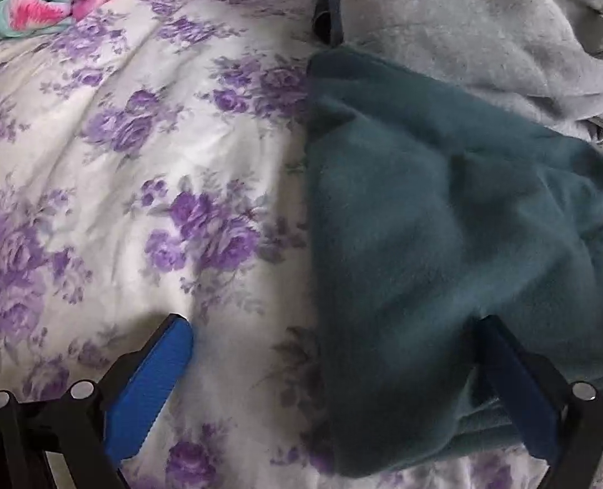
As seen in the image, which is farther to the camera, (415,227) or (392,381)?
(415,227)

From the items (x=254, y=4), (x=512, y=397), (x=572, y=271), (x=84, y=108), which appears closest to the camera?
(x=512, y=397)

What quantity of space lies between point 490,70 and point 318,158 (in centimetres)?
10.4

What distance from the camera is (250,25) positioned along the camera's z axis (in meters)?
0.212

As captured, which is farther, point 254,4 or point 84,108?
point 254,4

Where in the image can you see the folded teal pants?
[475,238]

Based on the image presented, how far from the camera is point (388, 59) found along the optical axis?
149mm

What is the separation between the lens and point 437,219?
12.3 centimetres

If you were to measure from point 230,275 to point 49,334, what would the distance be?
0.233 feet

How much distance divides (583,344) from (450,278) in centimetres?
6.9

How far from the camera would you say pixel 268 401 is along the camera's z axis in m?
0.097

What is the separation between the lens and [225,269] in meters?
0.117

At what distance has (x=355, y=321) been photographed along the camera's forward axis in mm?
96

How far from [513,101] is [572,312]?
0.123 meters

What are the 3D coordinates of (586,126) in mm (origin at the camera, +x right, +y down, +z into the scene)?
(231, -94, 195)

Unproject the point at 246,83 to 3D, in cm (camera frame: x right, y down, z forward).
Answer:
(-3.2, -8.8, 17.2)

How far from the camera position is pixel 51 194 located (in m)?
0.118

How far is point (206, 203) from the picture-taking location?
0.129 m
